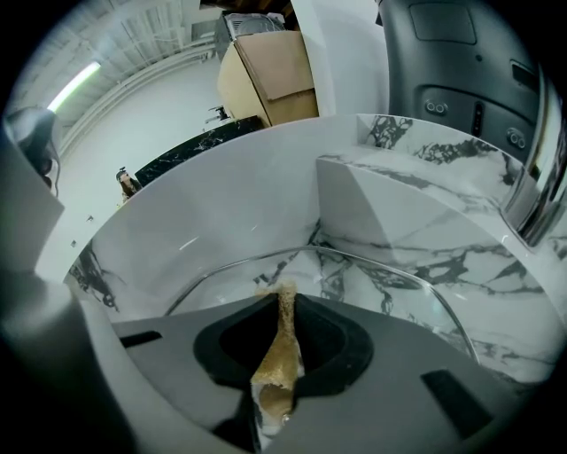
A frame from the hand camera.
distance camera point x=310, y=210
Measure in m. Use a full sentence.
Point x=310, y=210 is at a depth of 0.176m.

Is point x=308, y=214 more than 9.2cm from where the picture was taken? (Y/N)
Y

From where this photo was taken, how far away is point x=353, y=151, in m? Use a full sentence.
The z-distance from the camera to point x=353, y=151 is 0.132m.

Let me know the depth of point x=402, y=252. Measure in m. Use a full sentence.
In camera coordinates, point x=402, y=252 has a depth of 0.096m.

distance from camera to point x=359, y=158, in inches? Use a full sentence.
Relative to the camera, point x=359, y=158 sits at a depth of 4.5in.

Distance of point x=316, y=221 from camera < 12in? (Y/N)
Y

